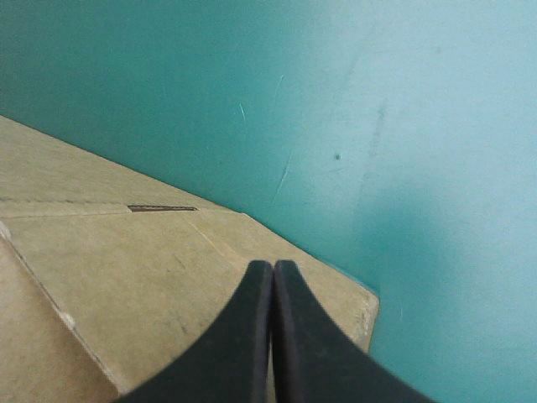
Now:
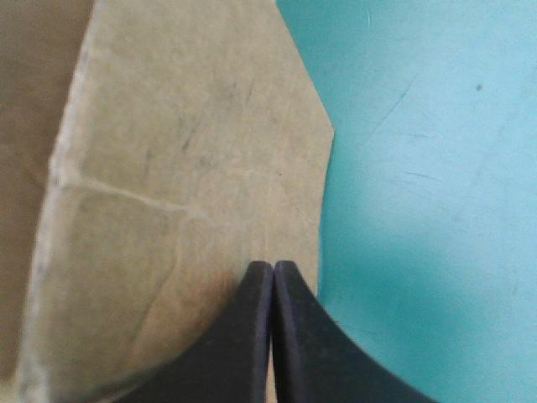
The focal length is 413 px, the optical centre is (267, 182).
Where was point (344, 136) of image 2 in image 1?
[248, 214]
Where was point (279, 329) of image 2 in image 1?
on the gripper
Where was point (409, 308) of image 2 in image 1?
hidden
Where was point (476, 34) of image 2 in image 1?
[325, 114]
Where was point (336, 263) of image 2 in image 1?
hidden
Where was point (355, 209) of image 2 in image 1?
hidden
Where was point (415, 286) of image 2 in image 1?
hidden
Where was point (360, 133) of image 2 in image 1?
[259, 209]
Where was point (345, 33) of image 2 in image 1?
[228, 128]
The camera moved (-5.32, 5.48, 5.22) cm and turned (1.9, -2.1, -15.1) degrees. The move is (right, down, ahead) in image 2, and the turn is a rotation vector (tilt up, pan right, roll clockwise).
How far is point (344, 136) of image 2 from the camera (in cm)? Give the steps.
In image 1: (248, 214)
Lens distortion: small
Corrected for the turn = (248, 214) rotated by (-1.9, 2.1, 15.1) degrees = (253, 224)
Disparity in x = 253 - 344 = -91 px
Pixels from centre = 253 - 267 = -14 px
Depth = (focal length × move right - pixels from centre × move ahead) / disparity = (413 × (-5.32) - (-14) × 5.22) / (-91) = (-2197.16 - (-73.08)) / (-91) = -2124.08 / (-91) = 23.3 cm
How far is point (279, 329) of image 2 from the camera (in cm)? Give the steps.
In image 1: it moves with the camera, so can't triangulate
Depth by eye ≈ 9.3 cm
